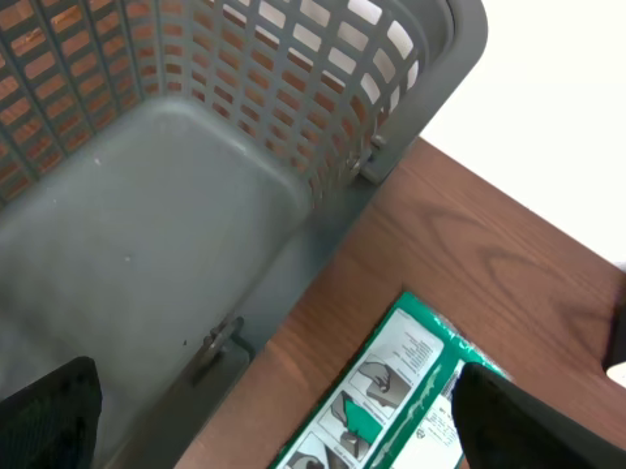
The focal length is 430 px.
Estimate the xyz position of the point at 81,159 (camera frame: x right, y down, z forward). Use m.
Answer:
(-0.248, -0.080, 0.433)

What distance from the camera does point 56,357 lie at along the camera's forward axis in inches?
14.38

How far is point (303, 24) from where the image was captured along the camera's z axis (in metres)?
0.328

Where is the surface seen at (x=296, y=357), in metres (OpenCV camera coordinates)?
(-0.017, 0.122, 0.419)

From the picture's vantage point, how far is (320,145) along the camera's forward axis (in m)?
0.418

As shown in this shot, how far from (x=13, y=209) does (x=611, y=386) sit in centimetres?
65.9

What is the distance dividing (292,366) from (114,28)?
0.358 meters

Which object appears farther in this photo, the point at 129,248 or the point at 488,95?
the point at 488,95

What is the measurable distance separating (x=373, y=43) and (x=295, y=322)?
0.268 m

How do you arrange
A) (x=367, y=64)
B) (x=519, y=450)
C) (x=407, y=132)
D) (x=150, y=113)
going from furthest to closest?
(x=150, y=113), (x=367, y=64), (x=407, y=132), (x=519, y=450)

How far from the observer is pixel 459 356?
44.6cm

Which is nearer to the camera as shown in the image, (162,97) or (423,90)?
(423,90)

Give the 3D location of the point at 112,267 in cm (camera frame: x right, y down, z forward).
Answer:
(-20.0, 3.3, 40.7)

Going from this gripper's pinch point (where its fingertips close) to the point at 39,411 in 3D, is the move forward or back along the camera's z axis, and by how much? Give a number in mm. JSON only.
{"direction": "back", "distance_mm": 26}

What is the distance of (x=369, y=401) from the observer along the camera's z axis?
406 millimetres

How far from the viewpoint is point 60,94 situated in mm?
362

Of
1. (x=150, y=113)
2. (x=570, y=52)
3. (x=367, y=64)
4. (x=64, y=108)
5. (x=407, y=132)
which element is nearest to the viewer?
(x=407, y=132)

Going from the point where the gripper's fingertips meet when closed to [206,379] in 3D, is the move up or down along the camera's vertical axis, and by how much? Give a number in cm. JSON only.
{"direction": "down", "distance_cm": 2.2}

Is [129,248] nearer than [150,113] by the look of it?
Yes

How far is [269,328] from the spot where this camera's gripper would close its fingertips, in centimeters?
7.8

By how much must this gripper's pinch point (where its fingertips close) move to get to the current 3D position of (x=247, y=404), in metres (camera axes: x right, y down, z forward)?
(-0.054, 0.125, 0.296)

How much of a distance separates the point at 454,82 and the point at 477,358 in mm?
321

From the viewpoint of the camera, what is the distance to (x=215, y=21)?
0.372m

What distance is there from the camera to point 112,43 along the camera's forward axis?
0.379 metres

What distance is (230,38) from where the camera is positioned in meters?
0.384

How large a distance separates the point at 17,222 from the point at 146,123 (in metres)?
0.174

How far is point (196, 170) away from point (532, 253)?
418mm
